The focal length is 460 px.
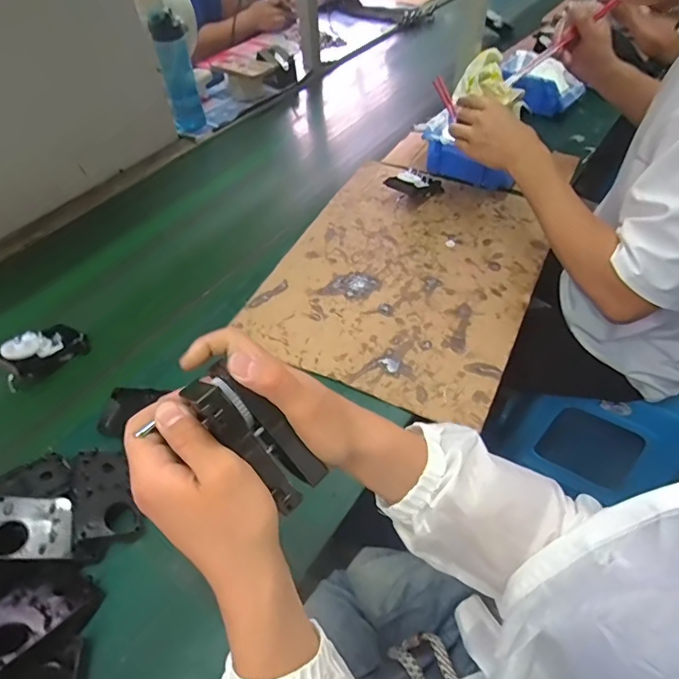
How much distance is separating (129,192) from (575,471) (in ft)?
3.917

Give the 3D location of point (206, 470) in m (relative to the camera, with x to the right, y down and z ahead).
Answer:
(-0.078, 0.077, 0.269)

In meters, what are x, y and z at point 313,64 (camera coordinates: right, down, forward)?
(-0.074, -0.795, 1.328)

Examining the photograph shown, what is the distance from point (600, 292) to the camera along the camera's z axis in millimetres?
614

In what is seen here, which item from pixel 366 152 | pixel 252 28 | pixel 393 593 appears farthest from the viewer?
pixel 252 28

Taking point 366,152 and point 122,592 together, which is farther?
point 366,152

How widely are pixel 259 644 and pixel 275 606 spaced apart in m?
0.022

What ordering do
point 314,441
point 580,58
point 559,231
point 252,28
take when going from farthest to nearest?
point 252,28, point 580,58, point 559,231, point 314,441

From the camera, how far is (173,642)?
1.452 ft

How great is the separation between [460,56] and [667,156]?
81.9 centimetres

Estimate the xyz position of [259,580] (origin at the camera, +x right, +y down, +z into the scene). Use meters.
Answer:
(-0.048, 0.144, 0.274)

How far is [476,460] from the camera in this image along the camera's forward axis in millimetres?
370

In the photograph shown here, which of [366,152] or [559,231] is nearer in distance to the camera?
[559,231]

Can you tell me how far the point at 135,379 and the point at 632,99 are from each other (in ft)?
3.213

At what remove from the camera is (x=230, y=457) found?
0.280 metres

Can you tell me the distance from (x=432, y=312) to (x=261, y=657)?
498mm

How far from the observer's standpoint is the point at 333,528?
0.543m

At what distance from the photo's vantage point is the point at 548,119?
1088mm

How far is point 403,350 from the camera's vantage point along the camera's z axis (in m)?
0.632

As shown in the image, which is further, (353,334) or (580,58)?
(580,58)

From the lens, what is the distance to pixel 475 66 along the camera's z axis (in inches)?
41.11

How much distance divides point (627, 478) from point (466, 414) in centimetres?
69.1

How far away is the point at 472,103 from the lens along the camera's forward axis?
29.22 inches
